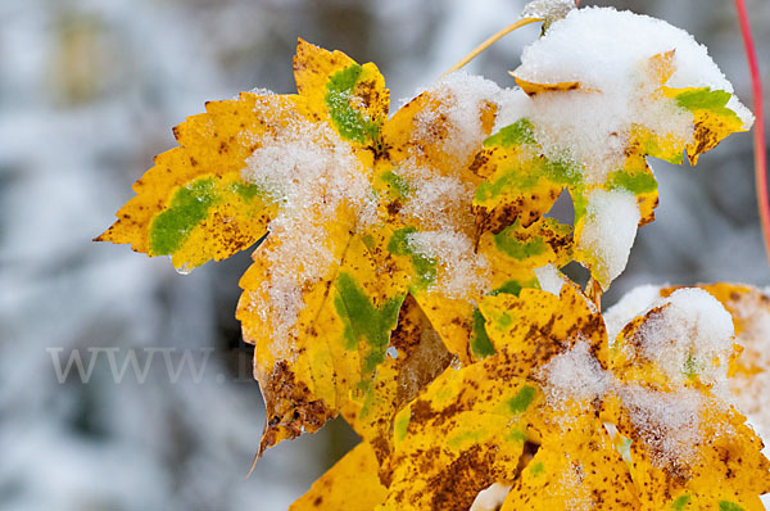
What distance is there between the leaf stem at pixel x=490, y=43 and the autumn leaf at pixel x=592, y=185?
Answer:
5.1cm
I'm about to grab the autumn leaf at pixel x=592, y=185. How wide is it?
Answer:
6.2cm
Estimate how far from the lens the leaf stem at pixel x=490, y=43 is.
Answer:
23.3cm
